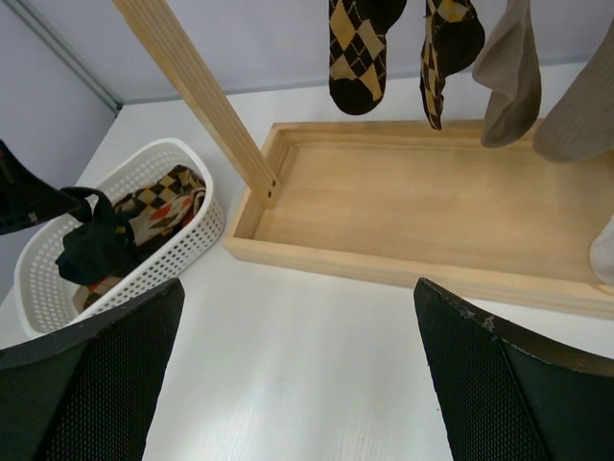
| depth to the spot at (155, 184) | 68.1 cm |
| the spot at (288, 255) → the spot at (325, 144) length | 22.2 cm |
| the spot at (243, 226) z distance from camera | 56.5 cm |
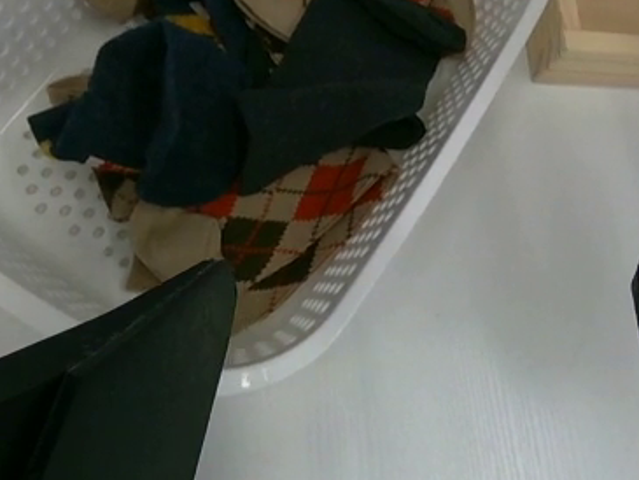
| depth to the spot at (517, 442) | 40.5 cm |
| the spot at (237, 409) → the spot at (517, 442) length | 16.5 cm |
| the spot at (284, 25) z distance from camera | 39.5 cm |
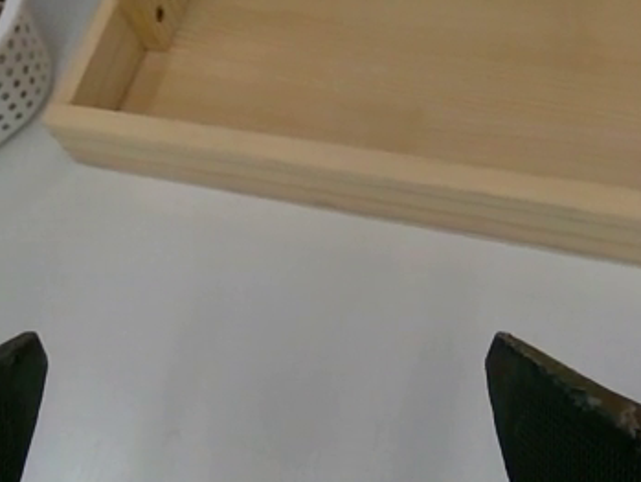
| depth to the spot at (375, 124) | 44.1 cm |
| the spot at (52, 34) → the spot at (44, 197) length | 14.3 cm |
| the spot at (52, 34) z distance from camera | 53.2 cm |
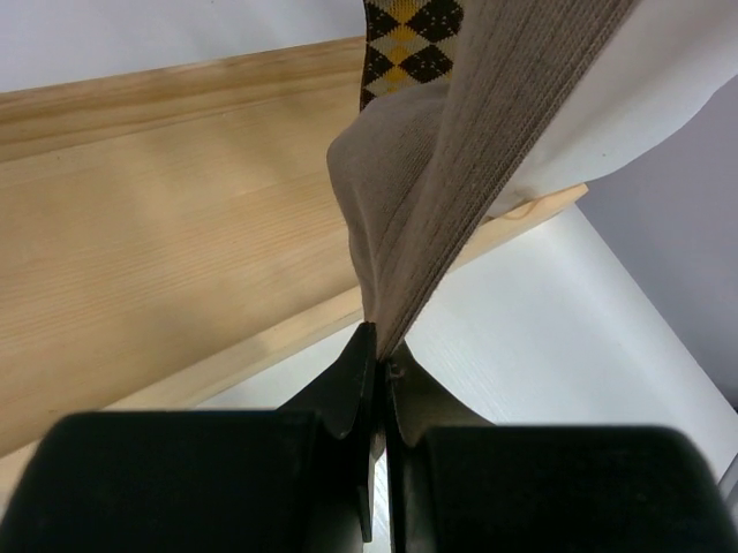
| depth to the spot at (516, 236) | 46.5 cm |
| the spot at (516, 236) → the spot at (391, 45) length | 26.9 cm |
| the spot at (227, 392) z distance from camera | 31.3 cm |
